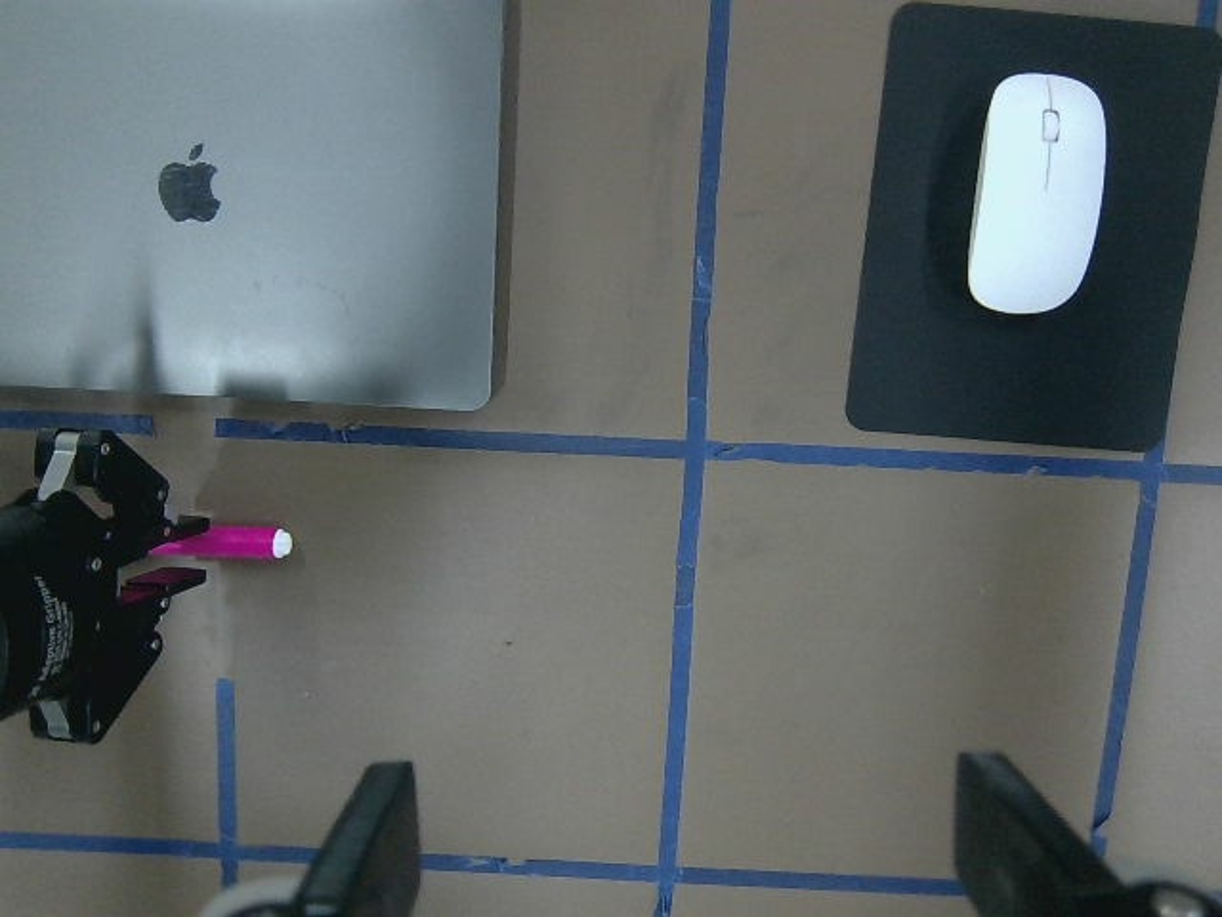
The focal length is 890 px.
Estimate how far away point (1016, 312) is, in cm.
43.6
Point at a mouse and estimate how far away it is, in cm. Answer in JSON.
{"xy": [1045, 125], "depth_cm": 41.5}
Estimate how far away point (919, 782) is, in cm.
48.7
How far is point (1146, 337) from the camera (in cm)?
45.0
